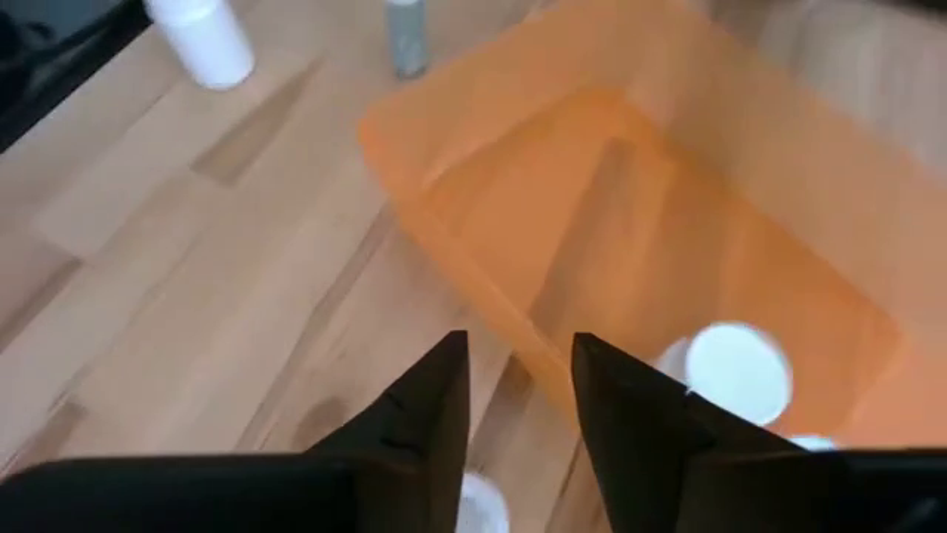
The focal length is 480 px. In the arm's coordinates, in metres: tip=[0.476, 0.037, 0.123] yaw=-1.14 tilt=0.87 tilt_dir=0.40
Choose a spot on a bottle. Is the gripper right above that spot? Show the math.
Bottle: pixel (403, 37)
Spot straight below the gripper: (496, 444)
Gap right in the image ~ -0.055 m
Gap up in the image ~ 0.221 m
Image right, in the arm's axes = (cos(yaw), sin(yaw)) = (cos(-1.14), sin(-1.14)) = (0.418, -0.909)
Image up, in the arm's axes = (-sin(yaw), cos(yaw)) = (0.909, 0.418)
Move = gap right * image right + gap up * image up = -0.055 * (0.418, -0.909) + 0.221 * (0.909, 0.418) = (0.178, 0.142) m
Target = tip + move = (0.476, 0.037) + (0.178, 0.142) = (0.654, 0.179) m
Distance to move = sqrt(0.178**2 + 0.142**2) = 0.228 m
Lined up (within 0.02 m)? 0.228 >= 0.02, so no
